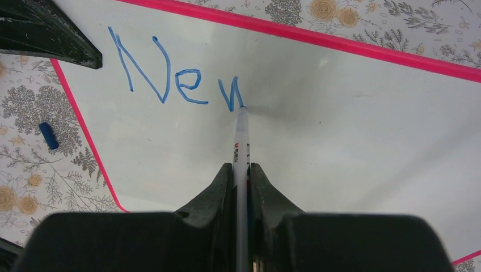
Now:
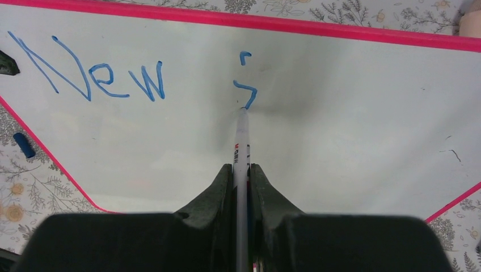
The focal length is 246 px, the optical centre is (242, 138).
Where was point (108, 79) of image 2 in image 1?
[192, 84]
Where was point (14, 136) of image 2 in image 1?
[40, 125]
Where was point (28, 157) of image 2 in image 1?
[51, 148]
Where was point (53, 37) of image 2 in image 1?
[153, 37]
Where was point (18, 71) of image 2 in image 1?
[101, 65]
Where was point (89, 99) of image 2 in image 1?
[163, 101]
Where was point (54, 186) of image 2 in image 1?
[74, 181]
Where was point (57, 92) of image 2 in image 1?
[131, 90]
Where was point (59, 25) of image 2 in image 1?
[164, 27]
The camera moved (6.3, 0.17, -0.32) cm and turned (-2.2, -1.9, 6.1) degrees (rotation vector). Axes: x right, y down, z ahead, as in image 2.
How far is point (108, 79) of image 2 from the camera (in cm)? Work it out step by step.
Same point in image 1: (192, 84)
Lens distortion: small
Without the rotation = (192, 84) rotated by (2.2, 1.9, -6.1) degrees = (194, 80)
Disparity in x = 194 - 108 = 86 px
Pixels from centre = 194 - 242 = -48 px
Depth = (focal length * move right - pixels from centre * move ahead) / disparity = (246 * 6.3 - (-48) * (-0.32)) / 86 = (1549.8 - 15.36) / 86 = 1534.44 / 86 = 17.8 cm
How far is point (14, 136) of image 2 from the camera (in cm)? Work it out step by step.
Same point in image 1: (40, 125)
Lens distortion: small
Without the rotation = (40, 125) rotated by (2.2, 1.9, -6.1) degrees = (52, 137)
Disparity in x = 52 - 14 = 38 px
Pixels from centre = 52 - 242 = -190 px
Depth = (focal length * move right - pixels from centre * move ahead) / disparity = (246 * 6.3 - (-190) * (-0.32)) / 38 = (1549.8 - 60.8) / 38 = 1489 / 38 = 39.2 cm
